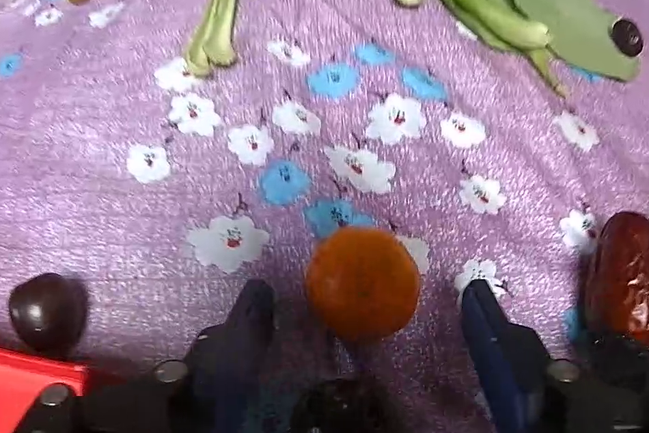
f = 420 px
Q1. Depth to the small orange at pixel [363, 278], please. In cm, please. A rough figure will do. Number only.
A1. 11

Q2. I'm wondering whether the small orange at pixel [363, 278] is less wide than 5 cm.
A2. yes

